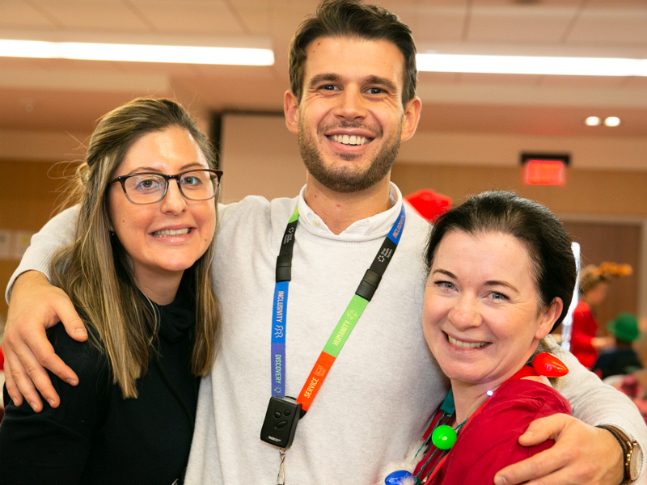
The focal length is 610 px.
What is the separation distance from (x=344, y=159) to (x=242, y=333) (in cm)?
59

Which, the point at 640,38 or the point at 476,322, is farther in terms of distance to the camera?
the point at 640,38

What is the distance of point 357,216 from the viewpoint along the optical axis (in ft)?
6.09

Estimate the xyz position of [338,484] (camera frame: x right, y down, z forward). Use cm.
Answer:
(4, 62, 155)

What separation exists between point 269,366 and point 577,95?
20.8 ft

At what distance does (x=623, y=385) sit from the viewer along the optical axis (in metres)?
3.65

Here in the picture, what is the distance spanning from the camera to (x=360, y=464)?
5.14 ft

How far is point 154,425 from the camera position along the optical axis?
1.58 meters

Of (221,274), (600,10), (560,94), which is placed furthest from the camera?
(560,94)

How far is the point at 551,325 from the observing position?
1392 millimetres

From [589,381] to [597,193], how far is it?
26.0 feet

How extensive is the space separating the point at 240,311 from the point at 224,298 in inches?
3.6

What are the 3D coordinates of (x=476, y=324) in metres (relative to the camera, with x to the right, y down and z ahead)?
(0.33, 0.18, 1.31)

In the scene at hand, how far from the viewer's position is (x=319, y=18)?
1.87m

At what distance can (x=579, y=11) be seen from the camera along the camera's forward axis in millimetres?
5027

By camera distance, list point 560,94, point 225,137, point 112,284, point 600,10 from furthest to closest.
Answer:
1. point 225,137
2. point 560,94
3. point 600,10
4. point 112,284

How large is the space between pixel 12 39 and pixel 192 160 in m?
5.41

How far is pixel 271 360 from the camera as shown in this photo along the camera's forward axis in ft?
5.36

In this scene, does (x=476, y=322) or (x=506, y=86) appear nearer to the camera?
(x=476, y=322)

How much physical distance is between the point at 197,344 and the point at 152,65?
540 centimetres

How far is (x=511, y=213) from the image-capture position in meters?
1.36

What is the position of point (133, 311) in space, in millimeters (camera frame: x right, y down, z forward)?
(-507, 184, 1625)

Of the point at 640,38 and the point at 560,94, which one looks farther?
the point at 560,94
